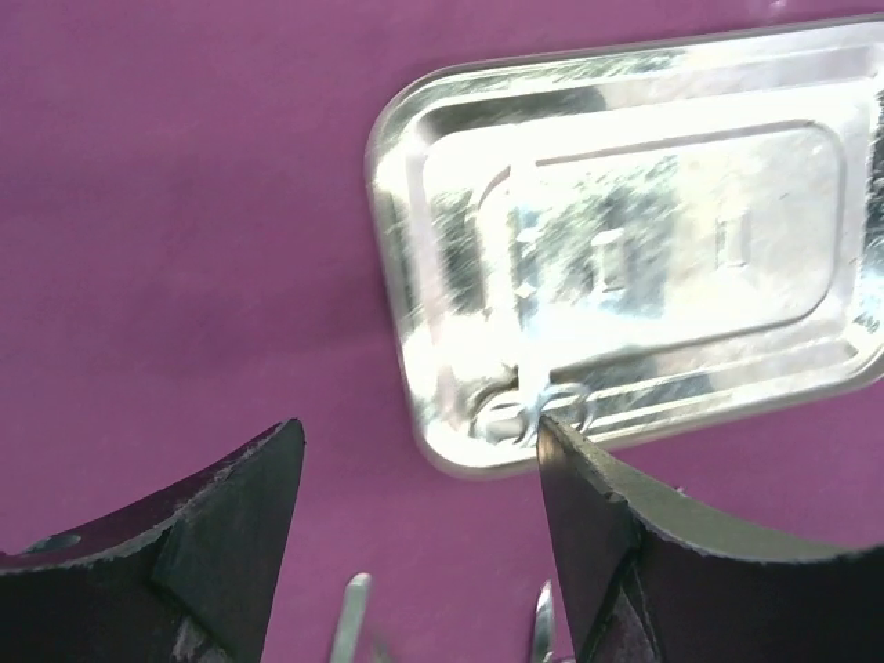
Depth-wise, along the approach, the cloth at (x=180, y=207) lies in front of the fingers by 8.3 centimeters.
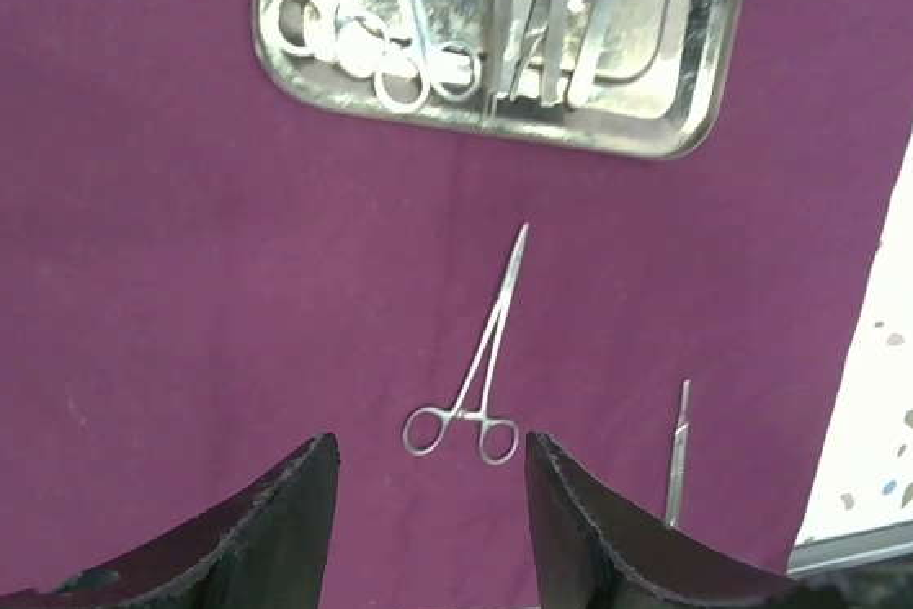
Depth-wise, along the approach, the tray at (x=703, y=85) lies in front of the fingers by 26.0 centimeters.
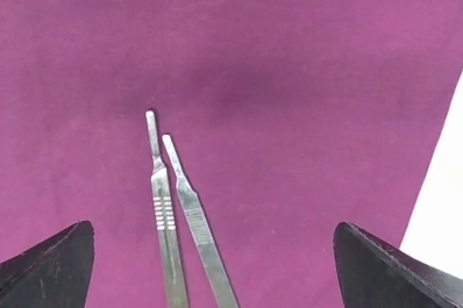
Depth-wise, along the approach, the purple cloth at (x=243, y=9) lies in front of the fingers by 8.7 centimeters.
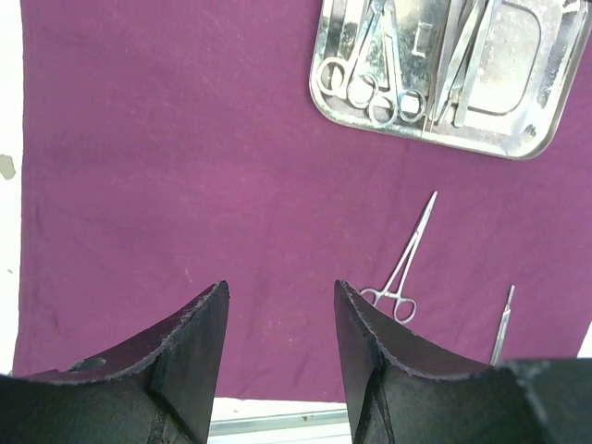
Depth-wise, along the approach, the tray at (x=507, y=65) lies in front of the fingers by 24.2 centimeters.
